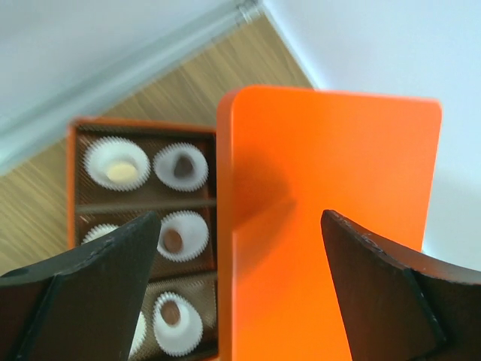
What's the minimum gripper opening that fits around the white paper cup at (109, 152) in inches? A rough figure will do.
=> 3 inches
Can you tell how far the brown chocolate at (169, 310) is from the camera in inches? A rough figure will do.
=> 16 inches
